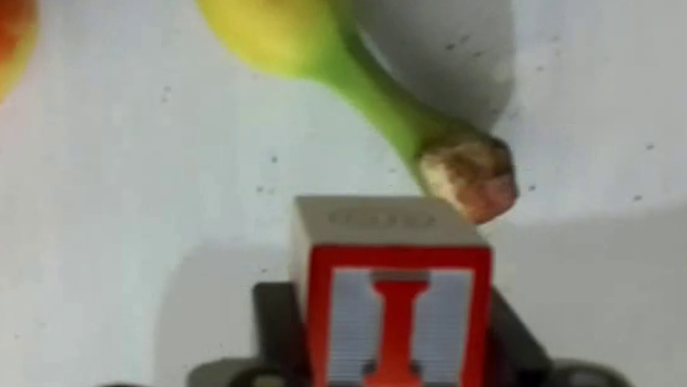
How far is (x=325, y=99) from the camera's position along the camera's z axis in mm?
256

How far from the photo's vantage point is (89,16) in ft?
0.833

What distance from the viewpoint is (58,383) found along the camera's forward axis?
0.909 ft

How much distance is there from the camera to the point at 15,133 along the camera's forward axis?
26.1cm

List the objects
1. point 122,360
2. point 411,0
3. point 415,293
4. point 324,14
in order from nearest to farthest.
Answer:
1. point 415,293
2. point 324,14
3. point 411,0
4. point 122,360

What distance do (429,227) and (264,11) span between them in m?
0.089

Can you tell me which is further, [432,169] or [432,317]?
[432,169]

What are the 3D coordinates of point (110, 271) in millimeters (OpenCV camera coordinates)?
(-71, 24, 269)

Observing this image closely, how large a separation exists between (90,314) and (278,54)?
0.105m

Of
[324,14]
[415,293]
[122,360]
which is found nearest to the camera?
[415,293]

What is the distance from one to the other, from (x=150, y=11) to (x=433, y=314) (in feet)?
0.471

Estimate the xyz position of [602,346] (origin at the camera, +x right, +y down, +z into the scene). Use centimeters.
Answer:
(7.2, 4.4, 26.7)

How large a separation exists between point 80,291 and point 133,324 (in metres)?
0.019

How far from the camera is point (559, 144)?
0.842 feet

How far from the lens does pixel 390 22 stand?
252 mm

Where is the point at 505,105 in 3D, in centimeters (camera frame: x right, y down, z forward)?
(4.2, -2.3, 25.5)

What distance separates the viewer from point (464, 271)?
14.9 cm

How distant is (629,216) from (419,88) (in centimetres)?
6.7

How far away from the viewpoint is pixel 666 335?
0.266 m

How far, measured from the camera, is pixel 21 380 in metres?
0.278

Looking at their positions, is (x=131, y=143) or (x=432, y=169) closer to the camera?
(x=432, y=169)

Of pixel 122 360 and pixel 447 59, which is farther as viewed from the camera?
pixel 122 360

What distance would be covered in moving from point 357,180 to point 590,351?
0.270ft
